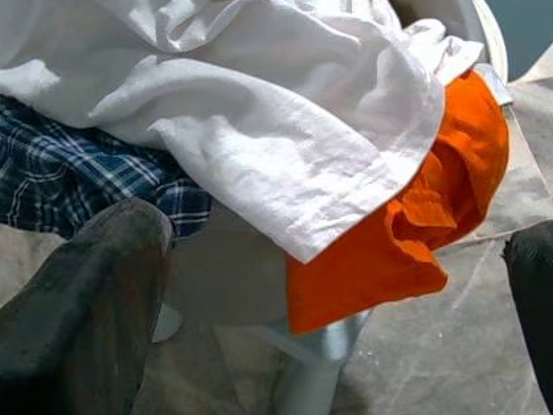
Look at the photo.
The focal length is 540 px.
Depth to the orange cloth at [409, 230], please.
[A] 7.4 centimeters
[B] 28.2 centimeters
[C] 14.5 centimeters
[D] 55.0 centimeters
[B]

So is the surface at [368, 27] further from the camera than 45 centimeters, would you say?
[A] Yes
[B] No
[B]

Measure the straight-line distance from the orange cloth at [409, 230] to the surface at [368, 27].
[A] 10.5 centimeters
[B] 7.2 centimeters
[A]

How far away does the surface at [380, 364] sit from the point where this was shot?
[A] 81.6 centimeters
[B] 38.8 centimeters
[A]

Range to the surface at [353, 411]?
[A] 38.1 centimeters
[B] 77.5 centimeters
[B]

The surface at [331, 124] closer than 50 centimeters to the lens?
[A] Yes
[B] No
[A]

